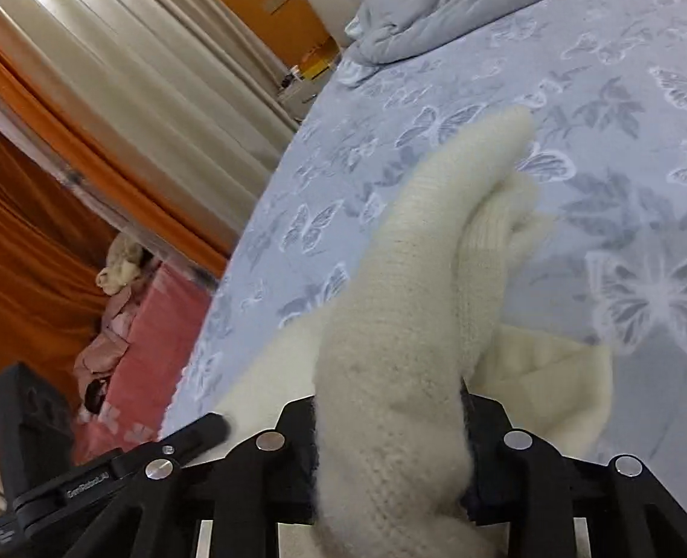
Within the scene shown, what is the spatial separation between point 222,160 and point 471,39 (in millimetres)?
1202

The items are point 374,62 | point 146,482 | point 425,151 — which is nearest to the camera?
point 146,482

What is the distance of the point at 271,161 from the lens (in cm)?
178.3

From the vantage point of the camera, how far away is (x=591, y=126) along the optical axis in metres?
0.324

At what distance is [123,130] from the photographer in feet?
4.057

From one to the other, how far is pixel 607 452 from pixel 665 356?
0.075m

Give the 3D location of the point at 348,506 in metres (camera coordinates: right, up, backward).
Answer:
(0.000, -0.048, -0.069)

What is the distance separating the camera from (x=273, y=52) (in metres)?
1.992

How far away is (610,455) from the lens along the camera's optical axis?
0.553 ft

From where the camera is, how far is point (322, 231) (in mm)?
560

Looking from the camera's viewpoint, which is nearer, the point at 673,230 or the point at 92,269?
the point at 673,230

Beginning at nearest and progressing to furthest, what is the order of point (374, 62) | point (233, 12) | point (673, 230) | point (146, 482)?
1. point (146, 482)
2. point (673, 230)
3. point (374, 62)
4. point (233, 12)

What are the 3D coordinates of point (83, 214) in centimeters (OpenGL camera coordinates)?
(-139.9, 33.5, -162.4)

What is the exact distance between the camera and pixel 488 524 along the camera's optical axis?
6.5 centimetres

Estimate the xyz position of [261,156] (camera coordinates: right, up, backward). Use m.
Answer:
(-0.409, 0.590, -1.738)

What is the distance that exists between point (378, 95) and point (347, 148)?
20.2cm

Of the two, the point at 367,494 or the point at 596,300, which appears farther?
the point at 596,300

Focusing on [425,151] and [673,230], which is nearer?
[673,230]

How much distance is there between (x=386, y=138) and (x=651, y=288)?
50.5 centimetres

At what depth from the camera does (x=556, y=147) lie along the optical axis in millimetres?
343

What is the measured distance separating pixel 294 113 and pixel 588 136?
182.5 centimetres

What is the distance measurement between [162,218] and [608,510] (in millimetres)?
1426

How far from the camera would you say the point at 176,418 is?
565 millimetres
